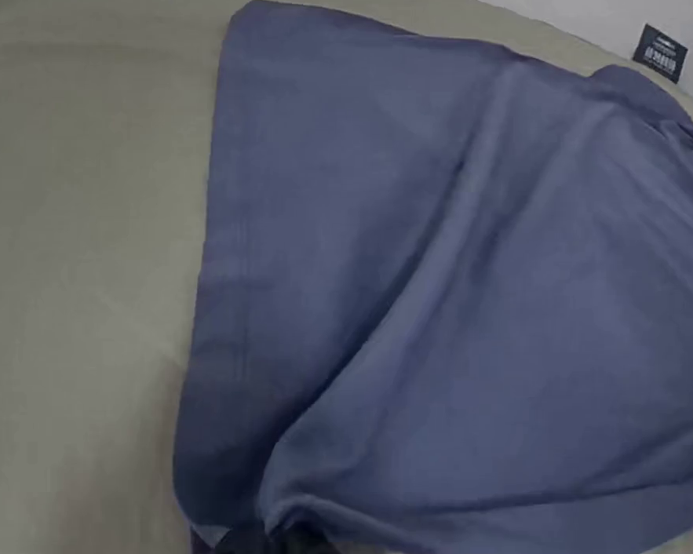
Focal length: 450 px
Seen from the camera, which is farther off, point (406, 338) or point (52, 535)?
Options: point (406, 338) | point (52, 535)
point (406, 338)
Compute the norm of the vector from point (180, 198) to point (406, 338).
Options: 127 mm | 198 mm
127 mm
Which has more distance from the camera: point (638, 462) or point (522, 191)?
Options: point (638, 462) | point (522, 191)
point (522, 191)
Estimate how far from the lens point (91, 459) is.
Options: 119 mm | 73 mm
119 mm
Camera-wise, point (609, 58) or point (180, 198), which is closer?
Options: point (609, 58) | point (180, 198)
point (180, 198)
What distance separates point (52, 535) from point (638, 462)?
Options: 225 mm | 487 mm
225 mm
